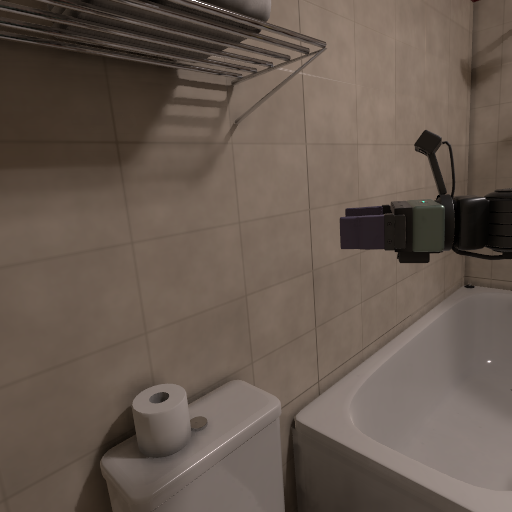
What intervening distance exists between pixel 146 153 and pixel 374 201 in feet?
3.19

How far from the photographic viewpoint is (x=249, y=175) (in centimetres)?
97.6

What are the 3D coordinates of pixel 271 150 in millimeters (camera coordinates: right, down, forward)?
(43, -292, 1025)

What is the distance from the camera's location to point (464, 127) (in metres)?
2.10

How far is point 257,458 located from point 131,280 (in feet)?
1.58

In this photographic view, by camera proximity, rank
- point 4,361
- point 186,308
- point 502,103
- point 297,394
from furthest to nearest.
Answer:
point 502,103 → point 297,394 → point 186,308 → point 4,361

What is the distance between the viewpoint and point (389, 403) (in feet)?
5.00

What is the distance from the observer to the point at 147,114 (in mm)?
762

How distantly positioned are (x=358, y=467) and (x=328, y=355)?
1.216 ft

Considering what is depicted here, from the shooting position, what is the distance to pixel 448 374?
1971 millimetres

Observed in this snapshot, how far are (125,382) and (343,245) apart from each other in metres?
0.58

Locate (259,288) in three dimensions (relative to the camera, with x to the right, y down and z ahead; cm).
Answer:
(1.0, 9.1, 104.0)

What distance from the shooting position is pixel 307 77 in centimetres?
110.5

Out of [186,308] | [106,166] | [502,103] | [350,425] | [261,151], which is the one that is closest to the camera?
[106,166]

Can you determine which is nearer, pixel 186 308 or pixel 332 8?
pixel 186 308

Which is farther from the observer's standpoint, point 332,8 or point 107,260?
point 332,8

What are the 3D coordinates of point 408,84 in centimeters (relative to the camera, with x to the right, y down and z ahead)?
(64.6, -72.7, 156.8)

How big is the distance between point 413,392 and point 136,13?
5.750 ft

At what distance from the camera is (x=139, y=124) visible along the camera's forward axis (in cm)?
75.2

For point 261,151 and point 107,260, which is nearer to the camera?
point 107,260

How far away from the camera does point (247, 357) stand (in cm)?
103.1

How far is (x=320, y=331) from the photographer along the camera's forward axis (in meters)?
1.27

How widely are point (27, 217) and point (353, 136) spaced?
106.1cm
